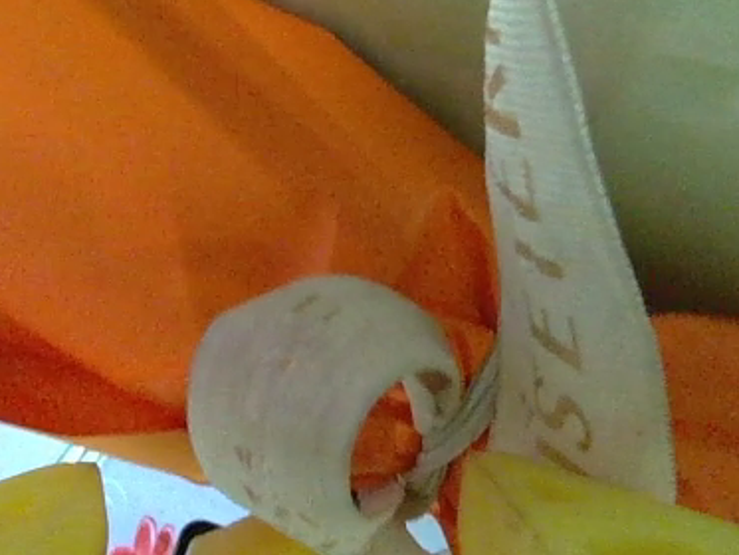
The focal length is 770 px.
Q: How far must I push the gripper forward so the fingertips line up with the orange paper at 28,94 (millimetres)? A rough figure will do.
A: 38 mm
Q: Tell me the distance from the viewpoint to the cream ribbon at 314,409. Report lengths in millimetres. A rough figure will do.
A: 91 mm
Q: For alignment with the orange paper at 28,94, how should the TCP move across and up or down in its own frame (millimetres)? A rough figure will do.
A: Left 37 mm, up 38 mm
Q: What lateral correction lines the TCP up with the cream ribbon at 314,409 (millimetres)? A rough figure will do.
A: Right 4 mm
